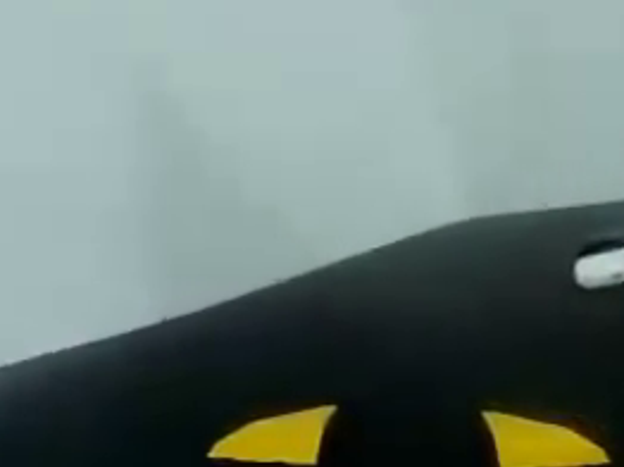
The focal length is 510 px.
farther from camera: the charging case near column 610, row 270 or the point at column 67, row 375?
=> point at column 67, row 375
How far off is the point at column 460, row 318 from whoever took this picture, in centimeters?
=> 36.2
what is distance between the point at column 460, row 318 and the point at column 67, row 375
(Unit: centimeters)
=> 35.3
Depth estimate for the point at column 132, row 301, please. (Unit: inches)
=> 24.0
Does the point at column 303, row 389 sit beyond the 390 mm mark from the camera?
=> No.
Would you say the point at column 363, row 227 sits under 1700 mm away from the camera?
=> Yes.
